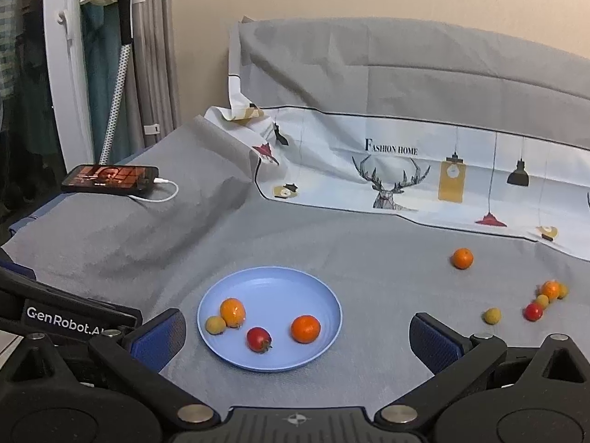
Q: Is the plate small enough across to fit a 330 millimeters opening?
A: yes
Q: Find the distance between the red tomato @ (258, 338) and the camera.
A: 412 millimeters
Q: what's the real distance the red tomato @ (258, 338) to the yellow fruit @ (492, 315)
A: 339 millimeters
